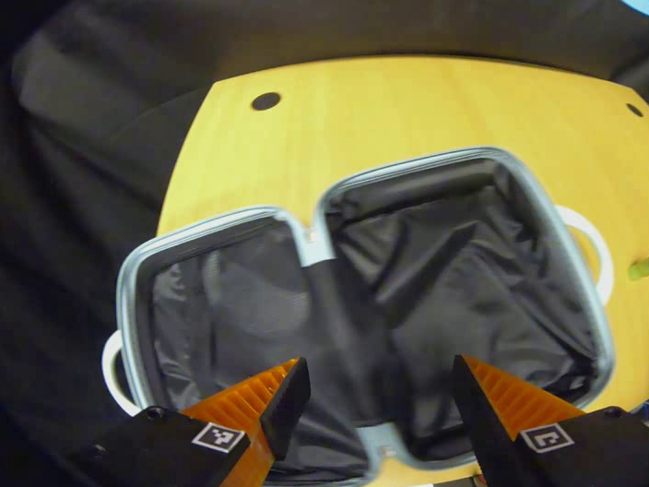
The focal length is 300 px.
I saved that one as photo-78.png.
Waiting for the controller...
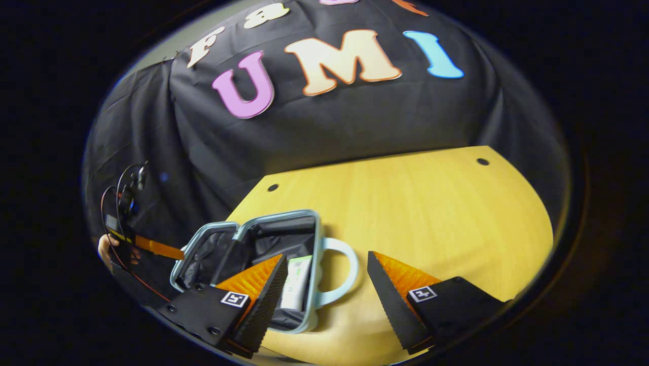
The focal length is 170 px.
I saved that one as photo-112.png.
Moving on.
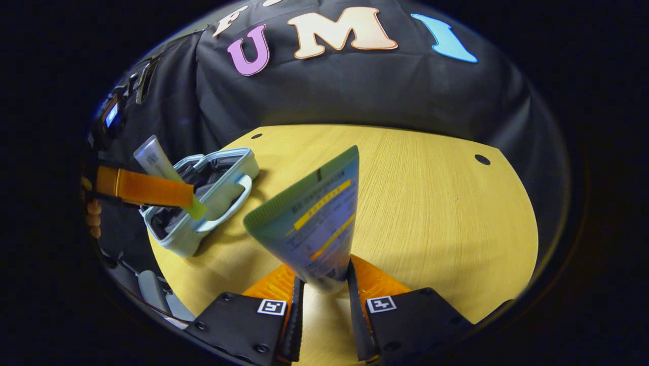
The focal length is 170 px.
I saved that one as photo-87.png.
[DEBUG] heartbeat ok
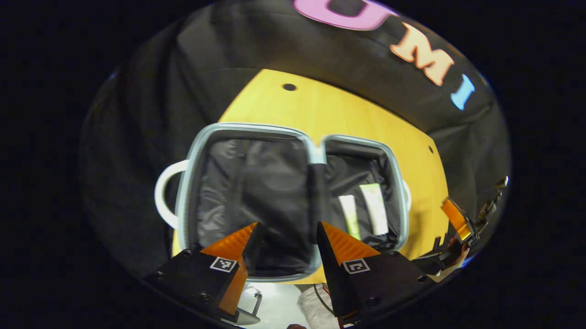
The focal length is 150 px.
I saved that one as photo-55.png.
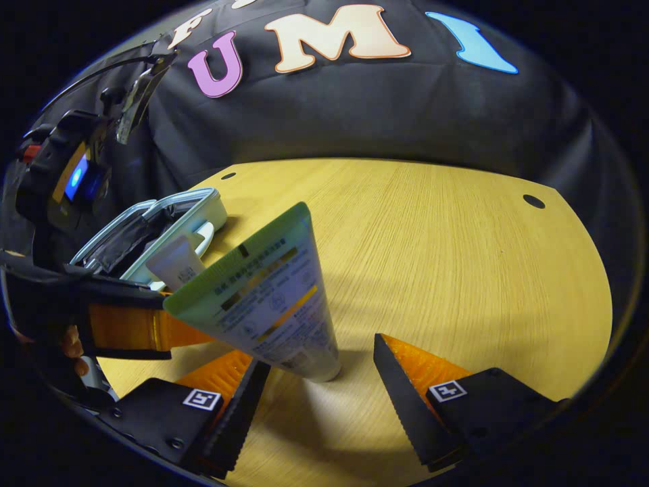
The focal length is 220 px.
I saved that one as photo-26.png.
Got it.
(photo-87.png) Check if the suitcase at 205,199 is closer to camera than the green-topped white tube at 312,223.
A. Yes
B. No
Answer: B
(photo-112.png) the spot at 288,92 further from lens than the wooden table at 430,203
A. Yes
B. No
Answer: A
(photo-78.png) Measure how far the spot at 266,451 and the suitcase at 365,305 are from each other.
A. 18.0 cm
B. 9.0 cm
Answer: A
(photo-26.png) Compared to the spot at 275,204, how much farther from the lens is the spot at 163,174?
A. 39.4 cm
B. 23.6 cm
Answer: A
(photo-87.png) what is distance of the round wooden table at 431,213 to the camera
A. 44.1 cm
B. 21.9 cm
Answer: B
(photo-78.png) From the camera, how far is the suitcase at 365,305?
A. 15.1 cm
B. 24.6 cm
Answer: B
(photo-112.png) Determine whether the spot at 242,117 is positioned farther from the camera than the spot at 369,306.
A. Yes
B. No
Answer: A
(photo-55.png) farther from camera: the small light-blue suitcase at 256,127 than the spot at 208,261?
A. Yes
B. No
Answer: A
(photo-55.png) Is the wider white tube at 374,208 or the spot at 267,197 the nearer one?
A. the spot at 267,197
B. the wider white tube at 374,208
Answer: A
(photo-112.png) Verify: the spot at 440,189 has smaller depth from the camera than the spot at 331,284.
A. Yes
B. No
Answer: B
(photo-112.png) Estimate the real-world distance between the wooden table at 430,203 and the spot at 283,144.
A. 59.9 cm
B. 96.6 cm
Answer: A
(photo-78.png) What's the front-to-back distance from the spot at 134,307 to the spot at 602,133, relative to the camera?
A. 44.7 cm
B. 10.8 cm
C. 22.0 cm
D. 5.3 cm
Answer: D
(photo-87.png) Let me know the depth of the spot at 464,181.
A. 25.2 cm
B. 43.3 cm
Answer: A
